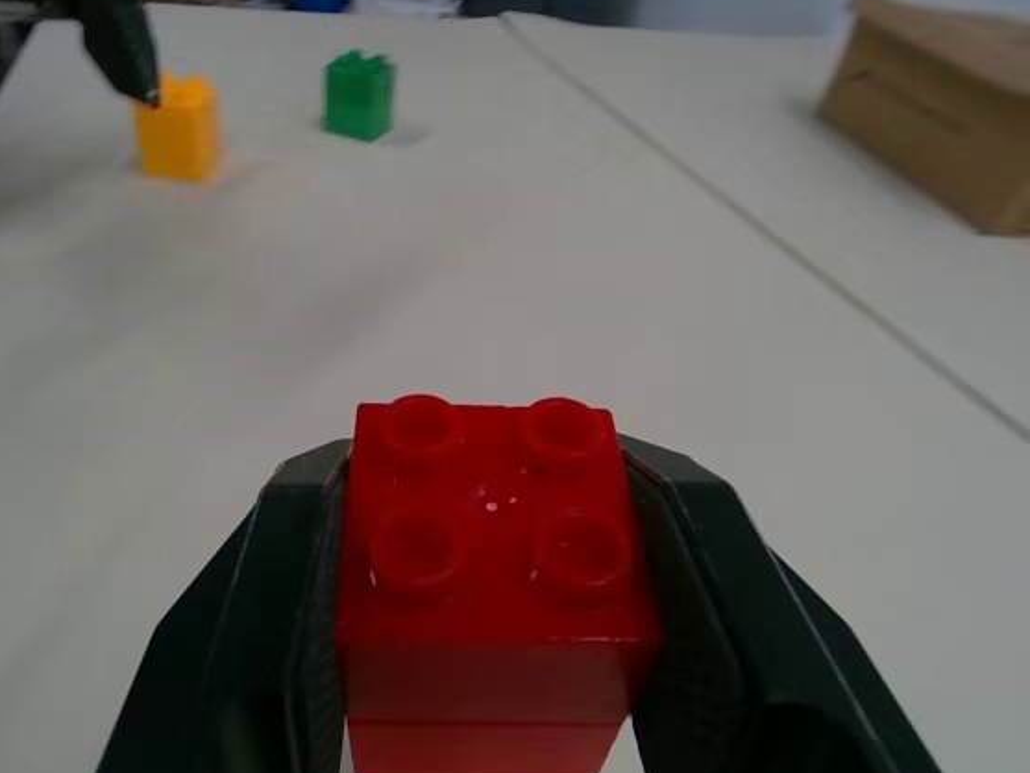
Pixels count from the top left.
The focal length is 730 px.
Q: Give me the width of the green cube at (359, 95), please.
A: About 4.1 cm
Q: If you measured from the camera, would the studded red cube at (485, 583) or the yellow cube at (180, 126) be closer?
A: The studded red cube
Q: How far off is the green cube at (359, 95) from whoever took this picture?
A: About 41.0 cm
